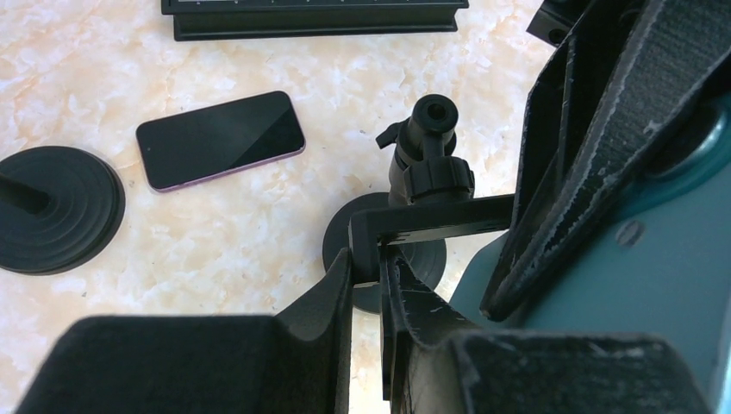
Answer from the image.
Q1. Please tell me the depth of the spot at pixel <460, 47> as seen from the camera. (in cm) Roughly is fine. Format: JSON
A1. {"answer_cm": 44}

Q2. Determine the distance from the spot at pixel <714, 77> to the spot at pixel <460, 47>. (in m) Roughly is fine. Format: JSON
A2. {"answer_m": 0.41}

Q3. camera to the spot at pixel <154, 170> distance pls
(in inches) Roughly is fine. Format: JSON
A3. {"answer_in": 13}

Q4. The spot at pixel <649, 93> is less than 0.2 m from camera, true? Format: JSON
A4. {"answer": true}

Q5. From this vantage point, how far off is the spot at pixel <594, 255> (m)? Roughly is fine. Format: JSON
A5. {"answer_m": 0.07}

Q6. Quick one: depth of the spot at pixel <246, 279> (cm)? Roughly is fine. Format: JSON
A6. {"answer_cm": 33}

